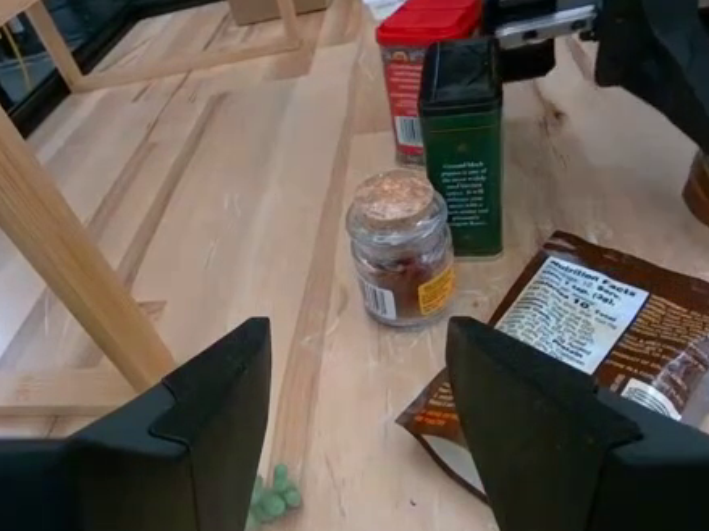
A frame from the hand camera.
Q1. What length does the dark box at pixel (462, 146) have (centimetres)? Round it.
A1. I'd guess 9 cm.

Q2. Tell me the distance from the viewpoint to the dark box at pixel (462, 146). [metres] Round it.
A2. Roughly 0.20 m from the viewpoint.

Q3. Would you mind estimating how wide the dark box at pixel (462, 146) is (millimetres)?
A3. I'd put it at 30 mm.

